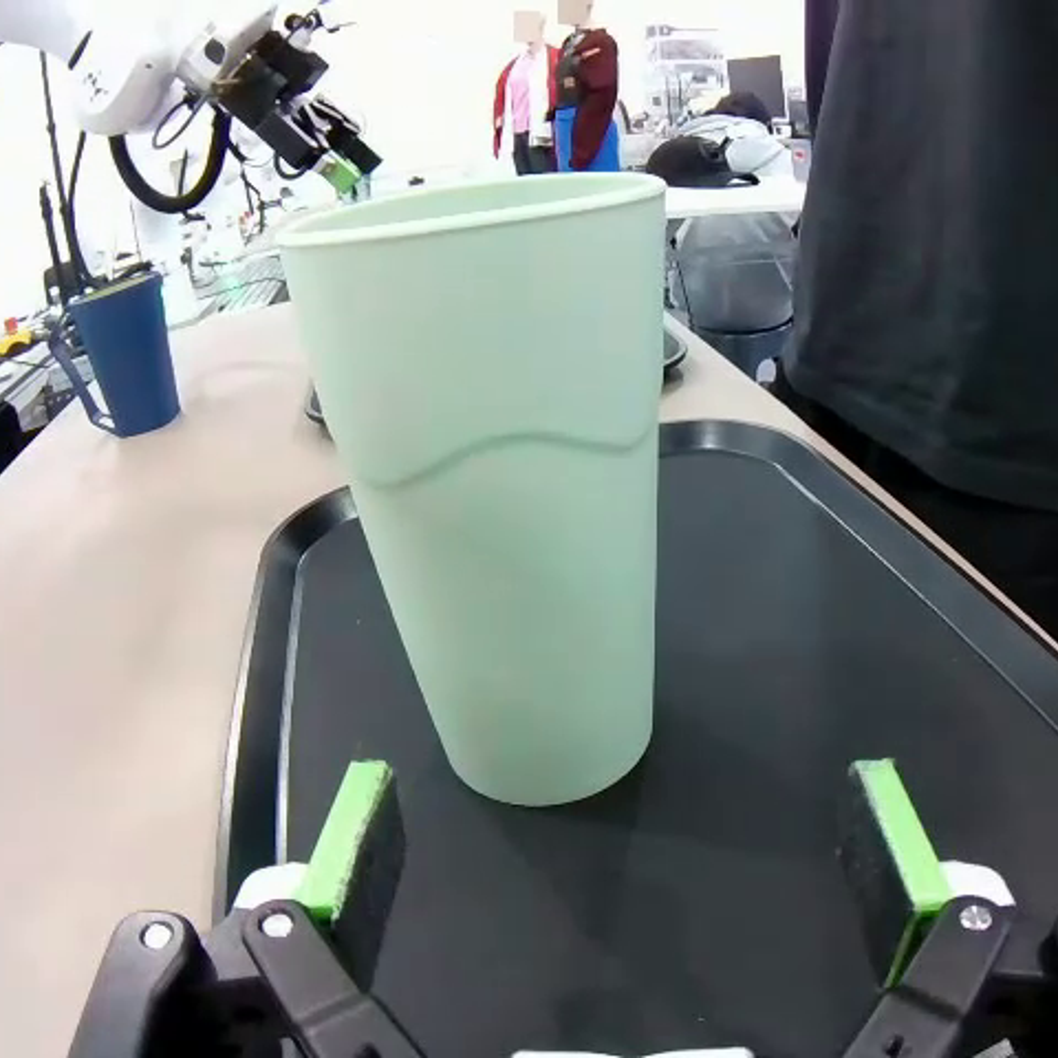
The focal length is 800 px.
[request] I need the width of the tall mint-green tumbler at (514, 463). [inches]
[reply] About 2.8 inches across.
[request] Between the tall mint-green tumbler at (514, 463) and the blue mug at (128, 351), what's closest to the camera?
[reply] The tall mint-green tumbler is closest.
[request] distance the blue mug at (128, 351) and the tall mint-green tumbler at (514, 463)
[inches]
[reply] Around 20.3 inches, point to point.
